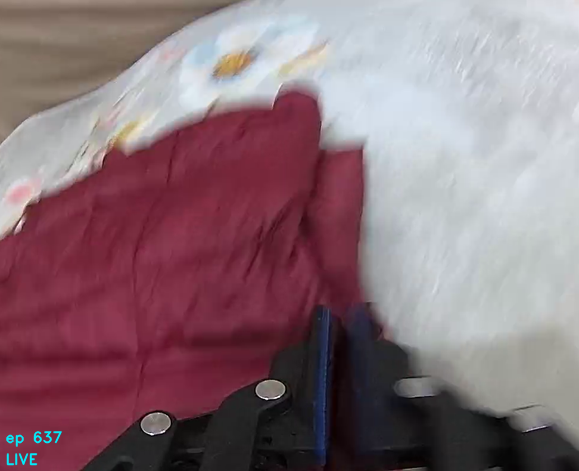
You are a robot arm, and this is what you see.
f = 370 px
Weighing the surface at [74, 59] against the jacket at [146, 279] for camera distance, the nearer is the jacket at [146, 279].
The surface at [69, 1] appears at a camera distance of 0.41 m.
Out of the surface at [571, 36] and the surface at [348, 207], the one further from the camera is the surface at [571, 36].
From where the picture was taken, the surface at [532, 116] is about 0.18 m away.
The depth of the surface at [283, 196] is 0.18 m.
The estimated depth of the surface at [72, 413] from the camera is 0.16 m.
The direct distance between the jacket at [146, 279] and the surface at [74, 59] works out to 0.56 m.
